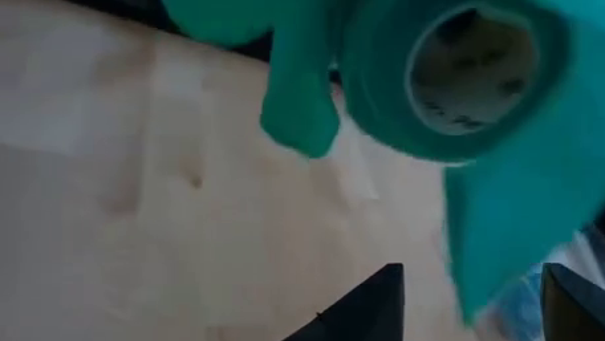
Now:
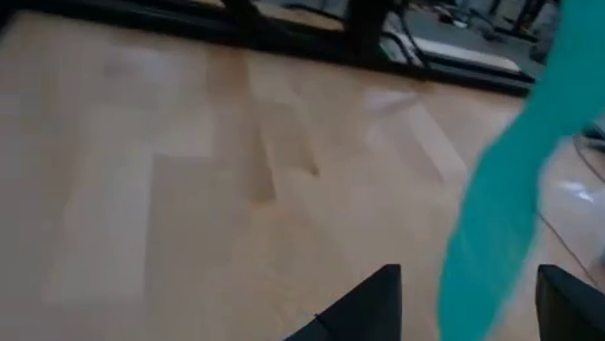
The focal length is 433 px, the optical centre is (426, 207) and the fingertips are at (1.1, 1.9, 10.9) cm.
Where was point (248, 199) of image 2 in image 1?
[101, 208]
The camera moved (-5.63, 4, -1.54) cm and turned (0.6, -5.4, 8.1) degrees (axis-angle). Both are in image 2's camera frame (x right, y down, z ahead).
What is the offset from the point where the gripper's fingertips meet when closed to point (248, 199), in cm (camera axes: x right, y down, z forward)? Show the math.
In image 1: (101, 208)
Lens distortion: small
With the camera's turn undone = (101, 208) rotated by (-0.6, 5.4, -8.1) degrees = (164, 253)
Disparity in x = 164 - 248 = -84 px
Pixels from centre = 164 - 426 = -262 px
Depth = (focal length * move right - pixels from centre * move ahead) / disparity = (433 * (-5.63) - (-262) * (-1.54)) / (-84) = (-2437.79 - 403.48) / (-84) = -2841.27 / (-84) = 33.8 cm
Right of the camera = (x - centre x) * depth / focal length = (248 - 426) * 33.8 / 433 = -13.9 cm
Down from the camera = (y - centre y) * depth / focal length = (199 - 207) * 33.8 / 433 = -0.6 cm
Offset = (right, down, depth) - fingertips = (-13.9, -0.6, 33.8) - (1.1, 1.9, 10.9) = (-15.0, -2.5, 22.9) cm
Would the fingertips close on that exact spot? no
